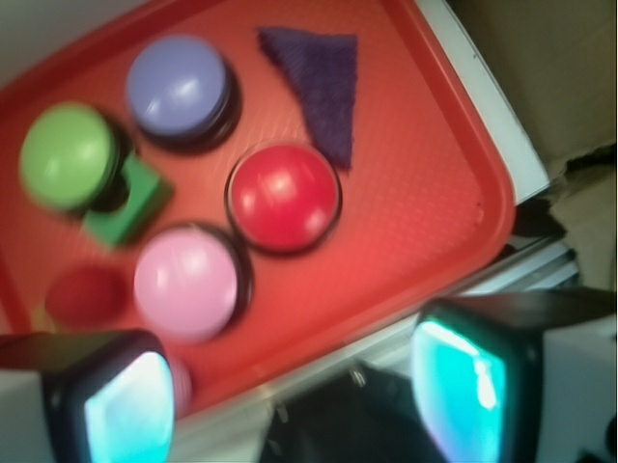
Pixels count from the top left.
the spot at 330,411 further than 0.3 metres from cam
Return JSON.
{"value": false}
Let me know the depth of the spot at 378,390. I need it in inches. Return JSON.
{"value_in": 8.9}
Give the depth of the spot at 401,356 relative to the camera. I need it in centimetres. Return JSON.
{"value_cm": 24.5}
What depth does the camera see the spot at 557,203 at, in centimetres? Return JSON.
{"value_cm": 25.3}
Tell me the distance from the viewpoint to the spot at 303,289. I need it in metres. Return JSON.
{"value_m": 0.255}
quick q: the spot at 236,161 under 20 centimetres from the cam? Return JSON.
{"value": false}
